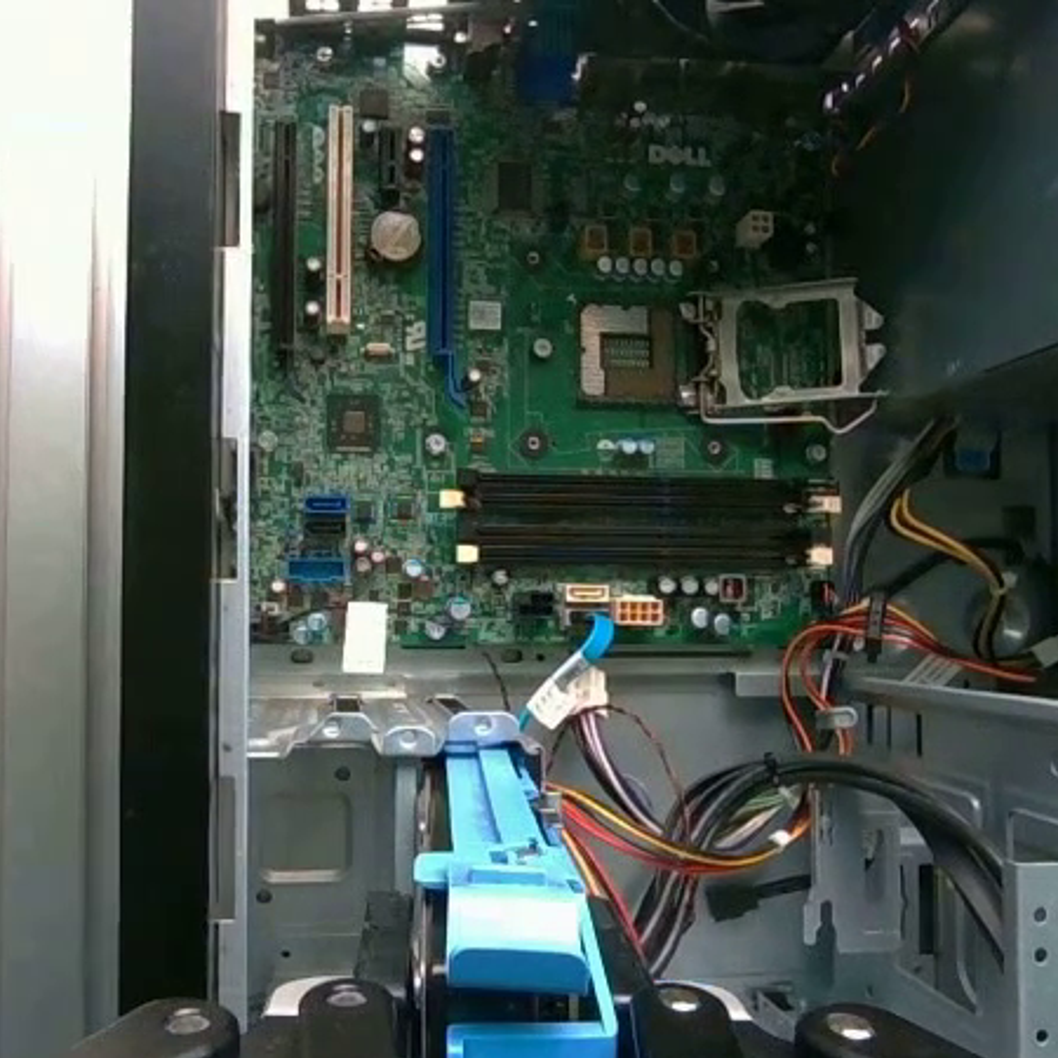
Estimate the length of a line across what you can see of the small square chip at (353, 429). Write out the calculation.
Physical span ≈ 2.3 cm
Edge pixels: (353, 393), (353, 452)
Span in pixels = 452 − 393 = 59 px
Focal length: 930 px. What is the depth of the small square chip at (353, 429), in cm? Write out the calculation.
Depth = focal length × physical span / span in pixels = 930 × 2.3 / 59 = 36.3 cm
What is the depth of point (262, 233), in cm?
36.3
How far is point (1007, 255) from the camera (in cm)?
29.3
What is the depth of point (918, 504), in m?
0.40
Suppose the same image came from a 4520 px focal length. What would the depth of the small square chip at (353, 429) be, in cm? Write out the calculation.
Depth = focal length × physical span / span in pixels = 4520 × 2.3 / 59 = 176.2 cm
